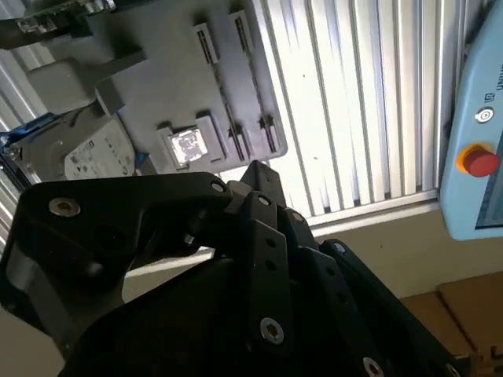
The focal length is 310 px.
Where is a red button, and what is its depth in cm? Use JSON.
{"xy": [481, 162], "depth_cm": 32.1}
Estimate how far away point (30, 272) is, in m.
0.069
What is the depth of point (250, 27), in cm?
29.8
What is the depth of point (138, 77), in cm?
32.1
